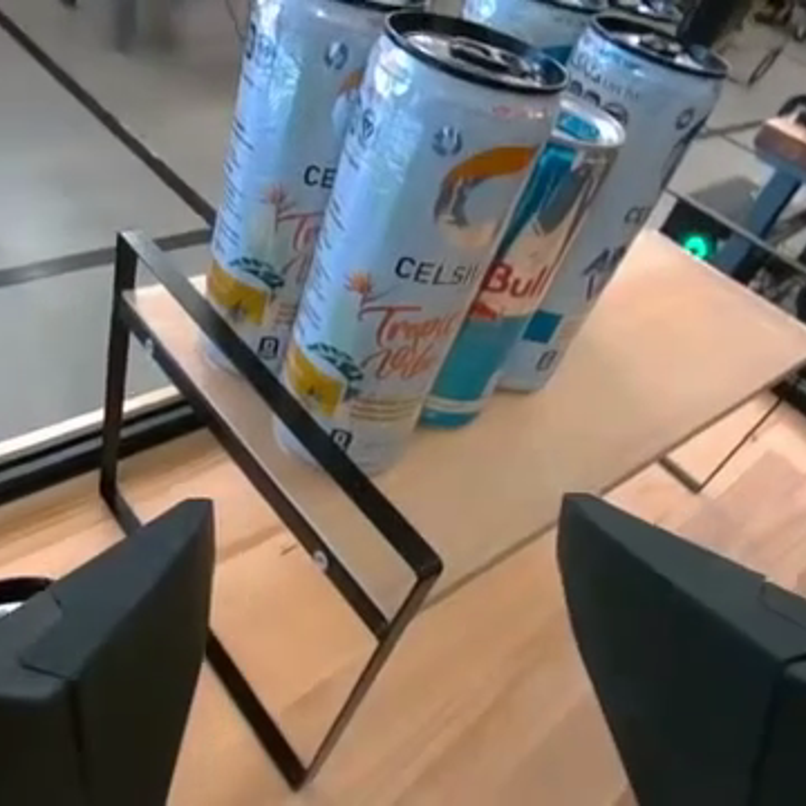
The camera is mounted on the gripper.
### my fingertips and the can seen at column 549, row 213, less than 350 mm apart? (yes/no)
Yes

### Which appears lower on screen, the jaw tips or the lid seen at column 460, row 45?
The jaw tips

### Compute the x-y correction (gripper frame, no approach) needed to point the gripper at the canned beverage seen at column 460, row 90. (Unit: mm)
Right: 26 mm and up: 69 mm

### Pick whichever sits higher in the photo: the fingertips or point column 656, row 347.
Point column 656, row 347

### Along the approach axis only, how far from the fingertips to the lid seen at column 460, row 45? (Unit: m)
0.129 m

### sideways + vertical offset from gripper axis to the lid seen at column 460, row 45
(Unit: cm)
Right: 2.9 cm and up: 8.2 cm

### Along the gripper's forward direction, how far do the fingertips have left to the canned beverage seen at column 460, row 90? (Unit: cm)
10.5 cm

